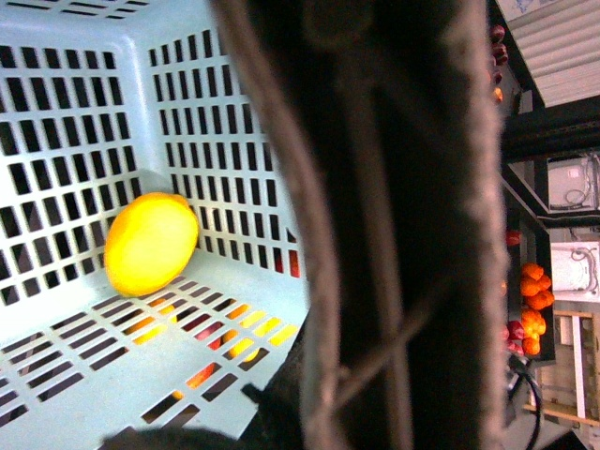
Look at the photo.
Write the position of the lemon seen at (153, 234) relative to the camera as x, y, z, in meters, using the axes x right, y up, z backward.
[-0.104, -0.003, -0.266]
